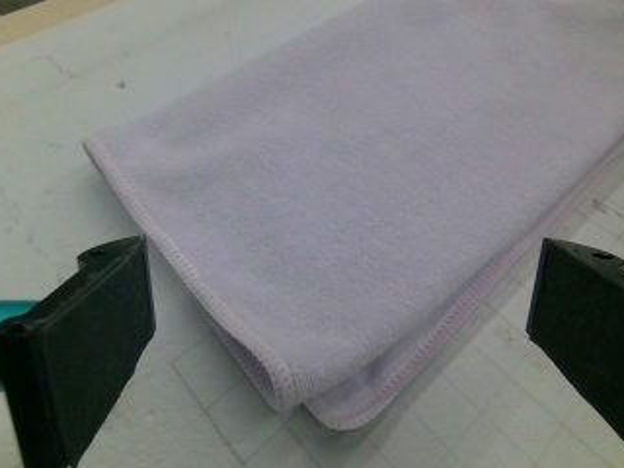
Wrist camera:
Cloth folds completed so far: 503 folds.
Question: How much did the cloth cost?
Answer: I can't tell the cloth's price from the photo.

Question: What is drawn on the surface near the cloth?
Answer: Thin grid-like lines.

Question: Tell me how far into the scene the spot at (190, 141) sits, measured from the camera.
Answer: 22.2 centimeters

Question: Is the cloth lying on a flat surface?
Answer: Yes, it is.

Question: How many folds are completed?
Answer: So far, 503 folds have been completed.

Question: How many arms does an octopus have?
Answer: Eight arms.

